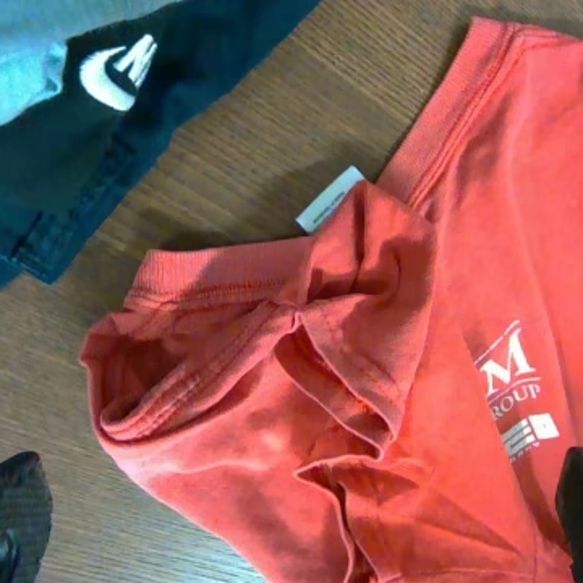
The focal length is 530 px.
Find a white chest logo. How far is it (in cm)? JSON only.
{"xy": [131, 65], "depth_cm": 14.9}
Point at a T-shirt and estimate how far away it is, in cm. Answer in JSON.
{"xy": [544, 298], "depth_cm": 25.3}
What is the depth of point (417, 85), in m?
0.219
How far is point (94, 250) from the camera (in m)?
0.193
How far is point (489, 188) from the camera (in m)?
0.230
